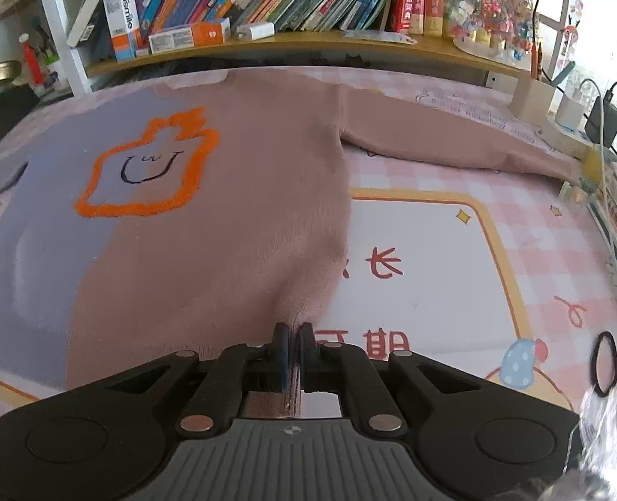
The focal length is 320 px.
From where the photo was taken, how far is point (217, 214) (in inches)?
9.06

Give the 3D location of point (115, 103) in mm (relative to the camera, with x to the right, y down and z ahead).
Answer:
(-283, -222, 377)

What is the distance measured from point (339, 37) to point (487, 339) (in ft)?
1.677

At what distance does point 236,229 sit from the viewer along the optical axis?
219 mm

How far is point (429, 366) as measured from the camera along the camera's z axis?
7.9 centimetres

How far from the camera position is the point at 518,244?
0.753 ft

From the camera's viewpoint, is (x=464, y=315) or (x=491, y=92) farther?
(x=491, y=92)

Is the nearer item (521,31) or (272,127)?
(272,127)

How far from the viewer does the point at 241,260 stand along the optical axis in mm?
199

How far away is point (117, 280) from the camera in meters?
0.174

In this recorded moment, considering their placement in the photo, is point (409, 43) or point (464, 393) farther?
point (409, 43)

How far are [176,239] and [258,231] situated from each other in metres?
0.060

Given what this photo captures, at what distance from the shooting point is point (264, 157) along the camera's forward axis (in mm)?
274

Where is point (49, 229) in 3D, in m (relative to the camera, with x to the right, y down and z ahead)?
(-0.232, -0.020, 0.218)

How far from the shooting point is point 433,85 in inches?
16.71

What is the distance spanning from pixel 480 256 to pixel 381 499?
223mm

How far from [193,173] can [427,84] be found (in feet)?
1.243
